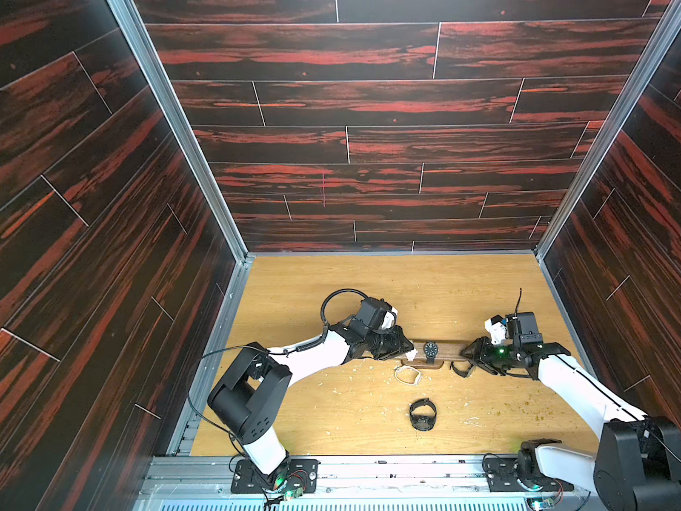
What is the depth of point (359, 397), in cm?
87.7
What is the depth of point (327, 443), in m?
0.804
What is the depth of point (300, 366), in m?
0.518
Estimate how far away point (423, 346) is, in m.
0.882
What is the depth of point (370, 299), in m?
0.736
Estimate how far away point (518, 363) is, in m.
0.659
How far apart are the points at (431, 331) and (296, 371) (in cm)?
59.9
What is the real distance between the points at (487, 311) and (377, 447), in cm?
56.0
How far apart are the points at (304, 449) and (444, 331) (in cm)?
53.7
